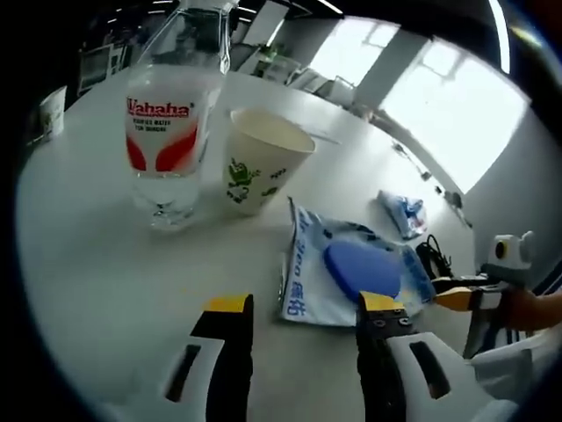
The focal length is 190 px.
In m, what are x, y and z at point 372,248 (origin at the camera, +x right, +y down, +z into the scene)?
(0.090, 0.038, 0.211)

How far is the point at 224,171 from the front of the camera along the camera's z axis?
0.468 ft

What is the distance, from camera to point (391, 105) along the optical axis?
6.966 feet

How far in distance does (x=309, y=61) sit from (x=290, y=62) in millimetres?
1503

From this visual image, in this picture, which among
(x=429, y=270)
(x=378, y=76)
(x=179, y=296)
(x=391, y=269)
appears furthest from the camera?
(x=378, y=76)

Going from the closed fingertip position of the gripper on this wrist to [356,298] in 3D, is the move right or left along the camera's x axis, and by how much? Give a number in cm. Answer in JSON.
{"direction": "right", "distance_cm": 5.5}

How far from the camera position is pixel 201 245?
0.432 ft

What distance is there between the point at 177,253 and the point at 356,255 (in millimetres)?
167

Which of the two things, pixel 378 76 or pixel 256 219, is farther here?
pixel 378 76

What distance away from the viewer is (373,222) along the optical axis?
27.2cm

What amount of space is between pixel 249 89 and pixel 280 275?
57.3 cm

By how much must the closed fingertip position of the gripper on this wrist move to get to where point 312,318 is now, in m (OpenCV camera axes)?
(0.013, 0.026, 0.002)

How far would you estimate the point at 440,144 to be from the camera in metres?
1.70

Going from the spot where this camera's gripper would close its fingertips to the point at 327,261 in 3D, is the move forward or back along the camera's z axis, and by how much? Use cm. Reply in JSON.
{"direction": "forward", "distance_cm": 4.4}

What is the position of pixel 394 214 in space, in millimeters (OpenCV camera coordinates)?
(172, -4, 303)

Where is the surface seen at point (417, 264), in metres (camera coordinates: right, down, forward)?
(0.168, 0.067, 0.219)

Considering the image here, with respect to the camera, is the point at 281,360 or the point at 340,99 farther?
the point at 340,99

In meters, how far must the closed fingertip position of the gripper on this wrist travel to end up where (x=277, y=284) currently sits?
0.02

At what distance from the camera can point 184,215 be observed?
0.422 ft

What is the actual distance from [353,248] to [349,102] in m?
2.42

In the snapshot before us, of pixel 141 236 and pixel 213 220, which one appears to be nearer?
pixel 141 236

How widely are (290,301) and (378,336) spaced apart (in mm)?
75

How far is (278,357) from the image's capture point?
0.10 m

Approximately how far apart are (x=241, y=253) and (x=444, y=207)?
1.01 m

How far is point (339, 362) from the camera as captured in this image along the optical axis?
115 mm

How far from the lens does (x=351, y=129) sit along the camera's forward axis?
0.66m

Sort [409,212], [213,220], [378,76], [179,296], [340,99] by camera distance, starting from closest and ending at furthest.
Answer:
[179,296]
[213,220]
[409,212]
[340,99]
[378,76]
